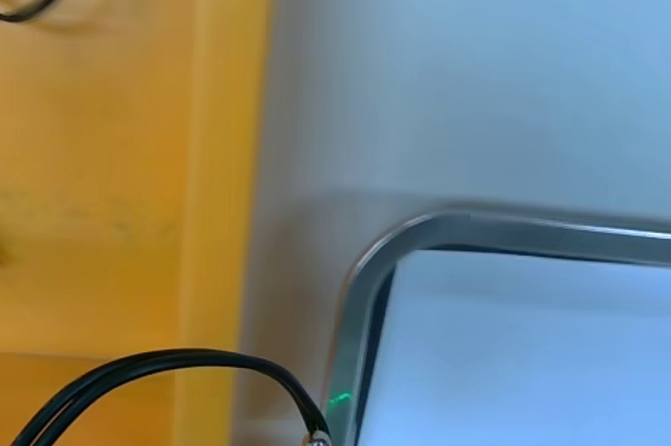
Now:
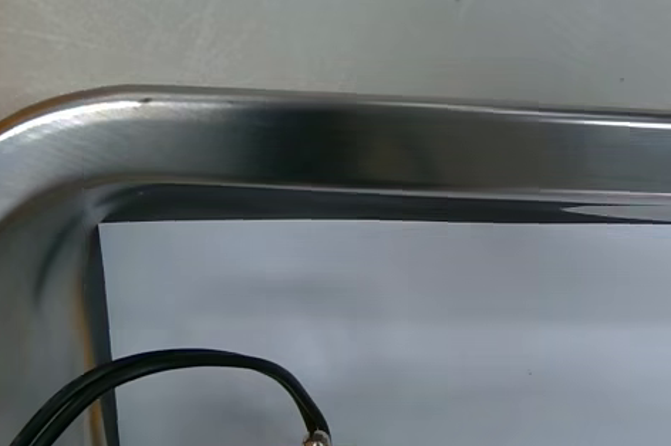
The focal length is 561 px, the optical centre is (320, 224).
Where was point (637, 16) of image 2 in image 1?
[646, 168]
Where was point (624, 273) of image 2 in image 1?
[627, 287]
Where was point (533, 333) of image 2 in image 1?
[580, 313]
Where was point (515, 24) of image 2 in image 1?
[589, 170]
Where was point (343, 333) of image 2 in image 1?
[489, 307]
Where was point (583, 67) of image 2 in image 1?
[618, 190]
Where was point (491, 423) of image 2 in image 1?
[552, 358]
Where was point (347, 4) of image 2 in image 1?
[517, 158]
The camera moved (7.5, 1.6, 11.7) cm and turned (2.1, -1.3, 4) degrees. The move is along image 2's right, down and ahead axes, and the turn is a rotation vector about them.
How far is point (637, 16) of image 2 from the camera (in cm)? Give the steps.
Match in image 1: (646, 168)
Lens distortion: small
Without the rotation = (646, 168) rotated by (-2.1, 1.3, -4) degrees = (658, 165)
Shift in y = 165 - 16 = 149 px
Pixels from centre = 165 - 224 = -59 px
Depth = (focal length * move down - pixels from centre * move ahead) / shift = (561 * 1.6 - (-59) * 11.7) / 149 = (897.6 - (-690.3)) / 149 = 1587.9 / 149 = 10.7 cm
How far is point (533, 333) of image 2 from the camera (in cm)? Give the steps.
Match in image 1: (580, 313)
Lens distortion: small
Without the rotation = (580, 313) rotated by (-2.1, 1.3, -4) degrees = (604, 316)
Shift in x = 604 - 533 = 71 px
Pixels from centre = 604 - 320 = 284 px
Depth = (focal length * move right - pixels from centre * move ahead) / shift = (561 * 7.5 - 284 * 11.7) / 71 = (4207.5 - 3322.8) / 71 = 884.7 / 71 = 12.5 cm
